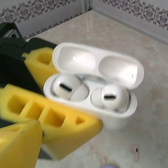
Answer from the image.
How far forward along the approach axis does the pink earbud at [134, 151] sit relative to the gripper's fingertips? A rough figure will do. 18 centimetres
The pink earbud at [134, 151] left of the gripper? Nope
